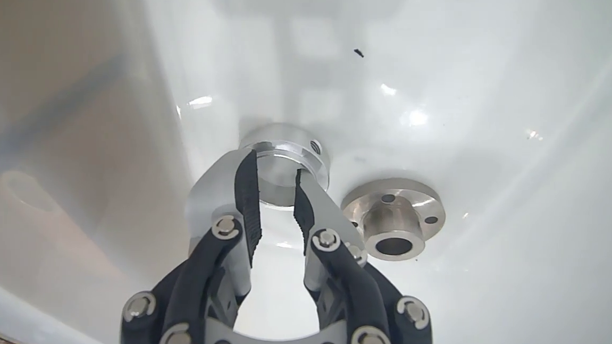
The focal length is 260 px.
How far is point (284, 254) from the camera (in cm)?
20.4
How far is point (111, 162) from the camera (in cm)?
10.2
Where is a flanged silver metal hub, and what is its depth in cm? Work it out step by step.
Position in the image: (395, 222)
Edge pixels: (375, 179), (421, 252)
Apparent size = √((421 − 375)² + (252 − 179)²) = 86 px
Real size ≈ 4.5 cm
Depth = focal length × real size ÷ apparent size = 260 × 4.5 ÷ 86 = 13.6 cm
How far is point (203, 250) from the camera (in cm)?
8.1
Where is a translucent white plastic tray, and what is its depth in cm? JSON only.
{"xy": [475, 52], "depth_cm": 8.7}
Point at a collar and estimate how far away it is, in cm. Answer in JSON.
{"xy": [286, 141], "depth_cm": 11.8}
